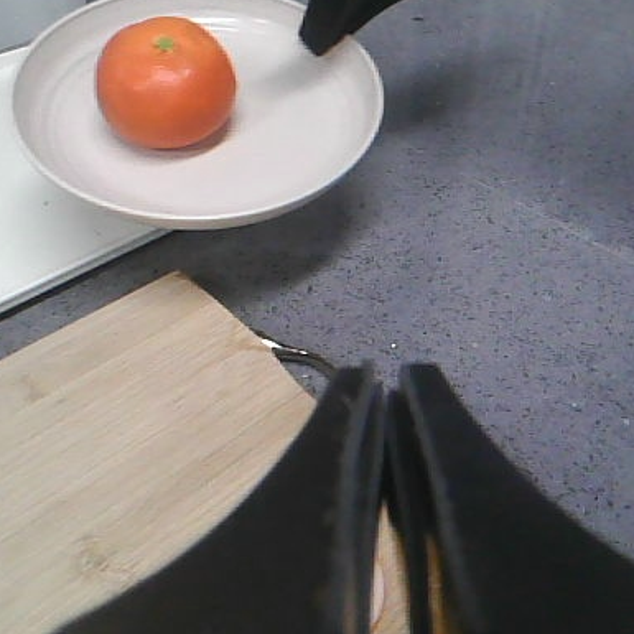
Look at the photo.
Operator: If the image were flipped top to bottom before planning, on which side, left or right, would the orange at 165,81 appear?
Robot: left
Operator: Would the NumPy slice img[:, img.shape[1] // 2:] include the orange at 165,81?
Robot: no
